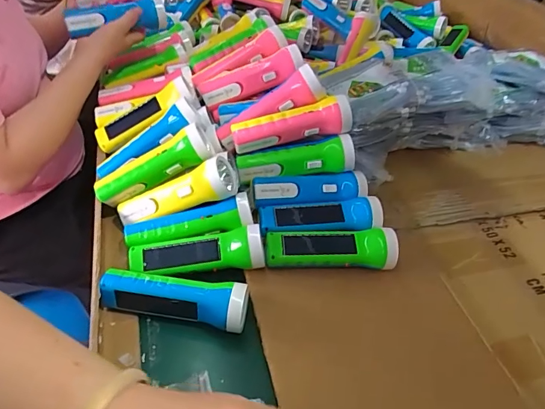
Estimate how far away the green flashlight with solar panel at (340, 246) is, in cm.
52.4
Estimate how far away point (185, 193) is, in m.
0.517
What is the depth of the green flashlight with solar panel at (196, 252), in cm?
50.1
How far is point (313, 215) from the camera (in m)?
0.529
